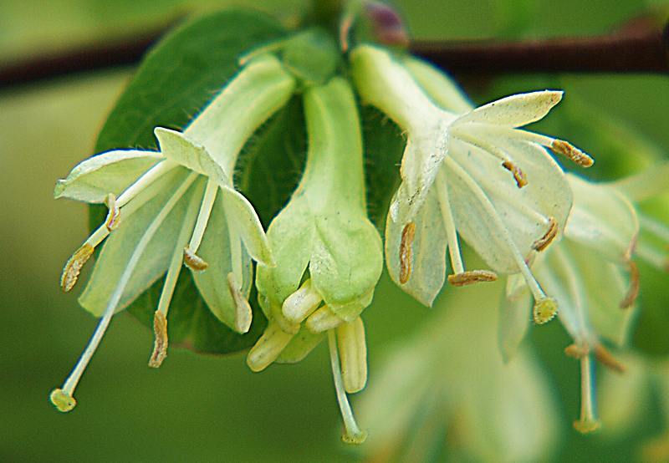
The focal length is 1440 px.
The hairy flower tube at column 322, row 253 measures 0.6 centimeters across.
Relative to the camera, the flower petal at column 129, row 243 sits at a depth of 7.7 centimeters.
Based on the photo, the length of the hairy flower tube at column 322, row 253 is estimated at 1.8 centimeters.
